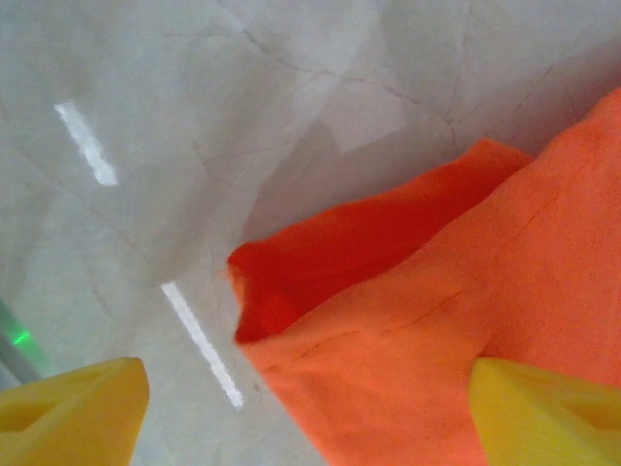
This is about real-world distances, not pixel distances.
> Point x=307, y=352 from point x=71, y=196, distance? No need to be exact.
8 centimeters
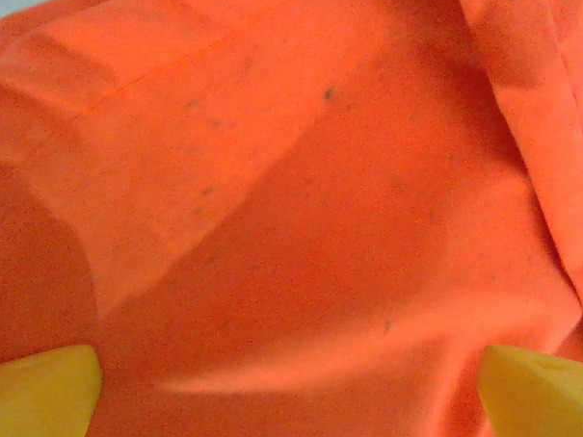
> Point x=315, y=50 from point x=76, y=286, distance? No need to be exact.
9 centimeters
